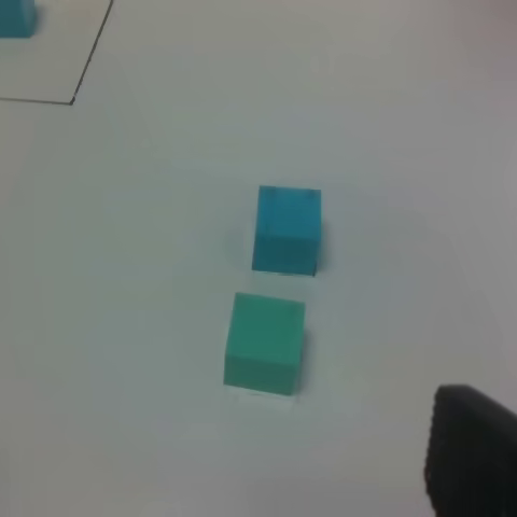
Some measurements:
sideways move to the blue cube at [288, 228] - right by 7.6 centimetres
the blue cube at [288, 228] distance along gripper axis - 27.8 centimetres
